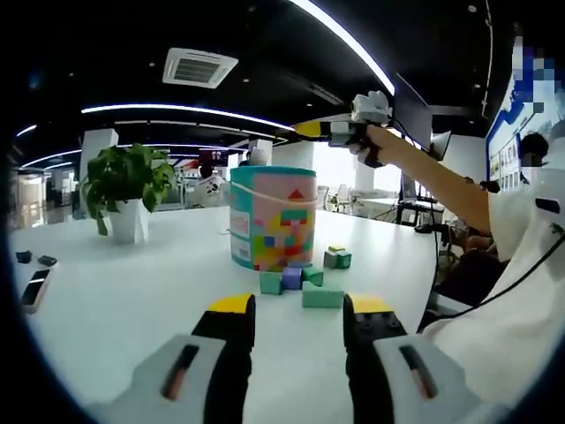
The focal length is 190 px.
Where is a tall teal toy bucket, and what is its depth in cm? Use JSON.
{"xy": [271, 198], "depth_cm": 32.9}
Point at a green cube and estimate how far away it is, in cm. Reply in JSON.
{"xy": [312, 274], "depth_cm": 29.6}
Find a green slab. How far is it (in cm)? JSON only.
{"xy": [328, 296], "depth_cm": 24.5}
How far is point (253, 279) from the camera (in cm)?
32.1
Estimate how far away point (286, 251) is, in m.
0.356
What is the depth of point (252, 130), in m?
5.485
